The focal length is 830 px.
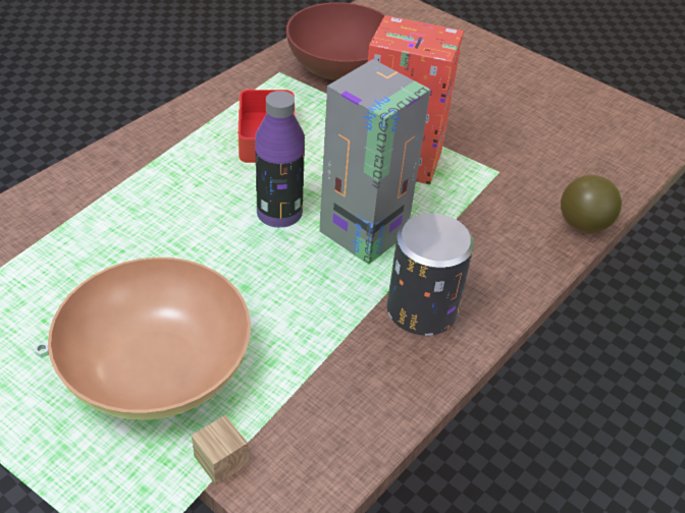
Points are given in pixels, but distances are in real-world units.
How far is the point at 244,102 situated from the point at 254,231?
0.223 metres

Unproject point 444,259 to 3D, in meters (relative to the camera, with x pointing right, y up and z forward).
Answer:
(0.095, -0.002, 0.782)

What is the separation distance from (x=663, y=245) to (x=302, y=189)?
121.9 cm

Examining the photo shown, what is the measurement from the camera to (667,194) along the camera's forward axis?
2015mm

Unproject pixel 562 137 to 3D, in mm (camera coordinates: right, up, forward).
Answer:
(288, 156, 1107)

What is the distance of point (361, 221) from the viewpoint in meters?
0.890

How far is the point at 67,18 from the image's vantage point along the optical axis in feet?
7.958

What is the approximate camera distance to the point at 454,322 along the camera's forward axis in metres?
0.864

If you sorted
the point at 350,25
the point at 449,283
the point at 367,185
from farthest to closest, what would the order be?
1. the point at 350,25
2. the point at 367,185
3. the point at 449,283

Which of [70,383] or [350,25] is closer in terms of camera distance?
[70,383]

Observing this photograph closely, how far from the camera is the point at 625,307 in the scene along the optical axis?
175.2 centimetres

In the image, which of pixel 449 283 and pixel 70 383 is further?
pixel 449 283

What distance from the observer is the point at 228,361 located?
2.601 feet

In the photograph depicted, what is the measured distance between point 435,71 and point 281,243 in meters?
0.254

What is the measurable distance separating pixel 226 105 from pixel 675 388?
1.039 metres

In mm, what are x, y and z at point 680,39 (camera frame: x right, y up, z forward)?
(1007, 649, 2526)

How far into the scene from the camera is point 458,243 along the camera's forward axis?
797mm

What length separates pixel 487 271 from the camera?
928 millimetres

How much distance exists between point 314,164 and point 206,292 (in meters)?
0.270

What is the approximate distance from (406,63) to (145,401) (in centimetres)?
45.3

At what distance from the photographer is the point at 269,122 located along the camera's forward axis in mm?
869

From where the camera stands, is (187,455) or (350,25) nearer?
(187,455)

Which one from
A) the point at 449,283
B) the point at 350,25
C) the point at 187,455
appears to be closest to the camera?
the point at 187,455
